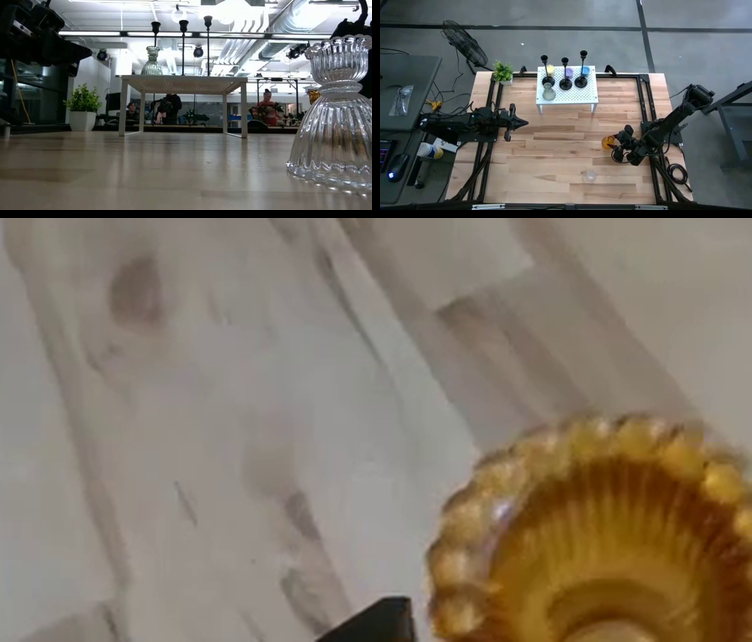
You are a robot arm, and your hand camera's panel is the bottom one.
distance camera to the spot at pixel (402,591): 18.4 cm
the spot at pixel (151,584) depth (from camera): 20.2 cm
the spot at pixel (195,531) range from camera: 20.8 cm
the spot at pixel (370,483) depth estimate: 20.4 cm
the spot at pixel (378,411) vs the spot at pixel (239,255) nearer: the spot at pixel (378,411)
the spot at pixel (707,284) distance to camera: 21.7 cm
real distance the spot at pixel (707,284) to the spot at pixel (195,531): 15.4 cm
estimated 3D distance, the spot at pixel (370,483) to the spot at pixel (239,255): 10.3 cm
